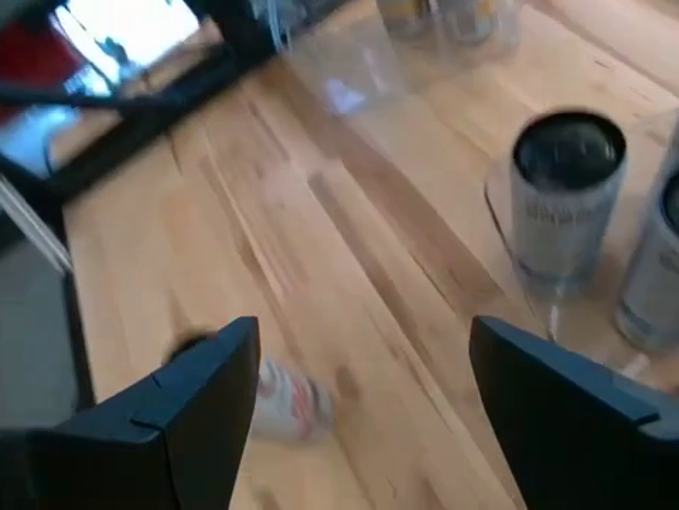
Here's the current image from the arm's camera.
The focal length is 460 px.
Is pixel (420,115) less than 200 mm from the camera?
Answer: no
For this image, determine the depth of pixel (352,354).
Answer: approx. 405 mm
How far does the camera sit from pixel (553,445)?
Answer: approx. 75 mm
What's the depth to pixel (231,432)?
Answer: approx. 82 mm
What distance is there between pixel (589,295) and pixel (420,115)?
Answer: approx. 248 mm
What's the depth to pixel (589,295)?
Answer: approx. 359 mm
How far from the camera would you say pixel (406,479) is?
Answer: approx. 348 mm
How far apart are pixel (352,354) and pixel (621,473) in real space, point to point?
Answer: approx. 351 mm
